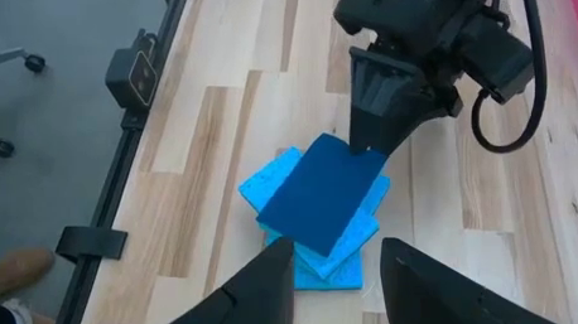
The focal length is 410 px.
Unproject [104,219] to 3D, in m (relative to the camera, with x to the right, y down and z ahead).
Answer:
(-0.179, 0.056, 0.395)

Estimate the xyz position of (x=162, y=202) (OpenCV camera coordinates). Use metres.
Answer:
(-0.124, 0.040, 0.401)

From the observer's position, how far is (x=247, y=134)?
437mm

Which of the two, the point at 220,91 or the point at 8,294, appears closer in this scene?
the point at 220,91

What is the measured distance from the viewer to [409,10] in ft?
0.889

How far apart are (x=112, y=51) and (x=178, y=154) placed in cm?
163.7

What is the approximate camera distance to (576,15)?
498 mm

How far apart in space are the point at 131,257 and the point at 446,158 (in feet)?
1.041

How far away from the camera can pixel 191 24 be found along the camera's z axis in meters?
0.530

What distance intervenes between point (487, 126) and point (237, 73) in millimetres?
281

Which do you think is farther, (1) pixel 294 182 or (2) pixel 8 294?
(2) pixel 8 294

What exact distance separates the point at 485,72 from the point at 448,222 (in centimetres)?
14.8

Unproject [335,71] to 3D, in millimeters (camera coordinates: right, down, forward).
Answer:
(53, -104, 474)

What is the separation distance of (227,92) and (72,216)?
121.2 centimetres

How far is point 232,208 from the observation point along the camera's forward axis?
393 millimetres

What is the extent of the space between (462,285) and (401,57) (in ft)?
0.806

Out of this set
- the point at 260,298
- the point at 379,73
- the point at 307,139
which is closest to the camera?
the point at 260,298

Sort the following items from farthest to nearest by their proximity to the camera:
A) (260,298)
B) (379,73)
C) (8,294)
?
(8,294) > (379,73) > (260,298)

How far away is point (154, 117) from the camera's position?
455 millimetres

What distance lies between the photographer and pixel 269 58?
491mm

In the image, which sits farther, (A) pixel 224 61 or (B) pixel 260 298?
(A) pixel 224 61

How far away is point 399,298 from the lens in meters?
0.088

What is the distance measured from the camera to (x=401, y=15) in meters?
0.269
